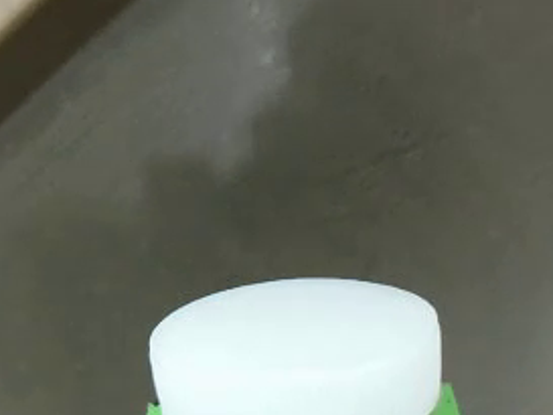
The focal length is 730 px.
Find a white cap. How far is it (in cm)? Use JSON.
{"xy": [306, 369], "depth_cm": 11.1}
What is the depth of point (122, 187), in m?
0.257
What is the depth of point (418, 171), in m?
0.246
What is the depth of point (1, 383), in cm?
29.2
